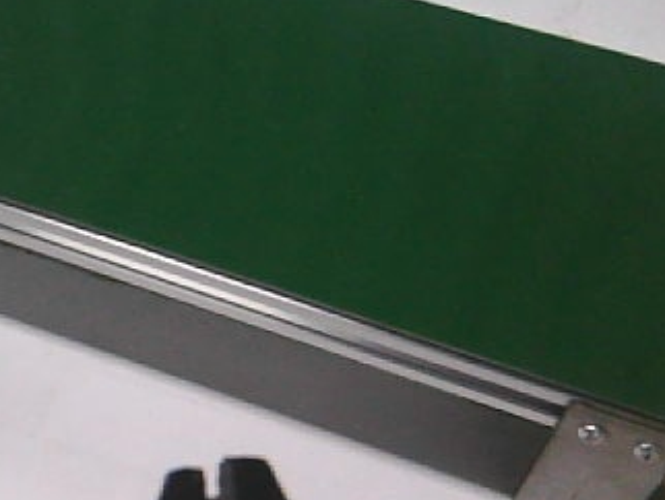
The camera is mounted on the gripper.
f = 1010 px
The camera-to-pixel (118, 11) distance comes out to 0.372 m.
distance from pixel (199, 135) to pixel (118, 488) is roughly 0.121 m
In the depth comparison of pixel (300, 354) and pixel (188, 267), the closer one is pixel (188, 267).
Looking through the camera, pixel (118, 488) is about 0.333 m away.
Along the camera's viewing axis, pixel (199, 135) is 0.340 m out.
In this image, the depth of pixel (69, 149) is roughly 0.328 m.
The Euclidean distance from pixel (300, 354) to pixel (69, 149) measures 0.112 m.
